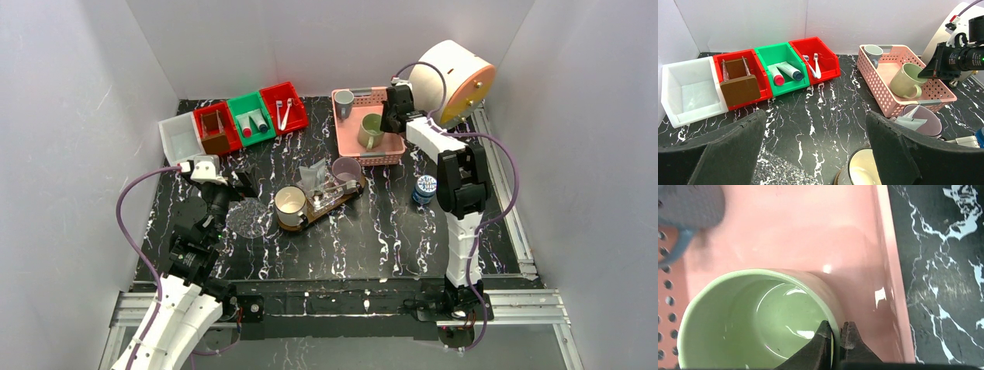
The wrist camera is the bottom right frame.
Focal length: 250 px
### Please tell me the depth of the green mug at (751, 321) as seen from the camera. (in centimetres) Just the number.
18.2

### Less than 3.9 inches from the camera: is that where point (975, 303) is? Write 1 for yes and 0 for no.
0

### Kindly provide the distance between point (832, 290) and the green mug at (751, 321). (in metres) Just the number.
0.068

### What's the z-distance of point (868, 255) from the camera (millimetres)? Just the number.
210

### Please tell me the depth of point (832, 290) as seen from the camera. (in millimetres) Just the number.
209

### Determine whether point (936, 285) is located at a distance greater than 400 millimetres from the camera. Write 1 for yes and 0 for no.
0

